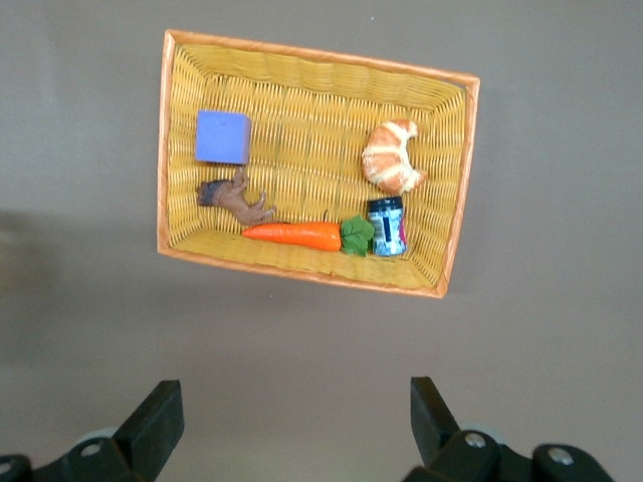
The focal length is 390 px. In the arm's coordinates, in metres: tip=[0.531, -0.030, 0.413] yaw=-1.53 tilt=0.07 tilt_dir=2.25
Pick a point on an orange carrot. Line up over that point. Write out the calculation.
Orange carrot: at (319, 235)
Where the gripper would land: (328, 242)
Offset right in the picture ~ -0.013 m
Offset up in the picture ~ 0.011 m
Picture right, in the arm's axes = (cos(yaw), sin(yaw)) = (cos(-1.53), sin(-1.53)) = (0.041, -0.999)
Picture up, in the arm's axes = (-sin(yaw), cos(yaw)) = (0.999, 0.041)
Move = offset right * picture right + offset up * picture up = -0.013 * (0.041, -0.999) + 0.011 * (0.999, 0.041) = (0.010, 0.013) m
Target = tip + move = (0.531, -0.030) + (0.010, 0.013) = (0.541, -0.017) m
Length of the move = sqrt(0.010**2 + 0.013**2) = 0.016 m
Lined up to begin with (within 0.02 m)? 0.016 < 0.02, so yes
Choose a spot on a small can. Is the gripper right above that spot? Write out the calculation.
Small can: at (385, 211)
Where the gripper would land: (328, 242)
Offset right in the picture ~ 0.076 m
Offset up in the picture ~ 0.044 m
Picture right, in the arm's axes = (cos(yaw), sin(yaw)) = (cos(-1.53), sin(-1.53)) = (0.041, -0.999)
Picture up, in the arm's axes = (-sin(yaw), cos(yaw)) = (0.999, 0.041)
Move = offset right * picture right + offset up * picture up = 0.076 * (0.041, -0.999) + 0.044 * (0.999, 0.041) = (0.047, -0.074) m
Target = tip + move = (0.531, -0.030) + (0.047, -0.074) = (0.578, -0.104) m
Length of the move = sqrt(0.047**2 + (-0.074)**2) = 0.088 m
Lined up (within 0.02 m)? 0.088 >= 0.02, so no
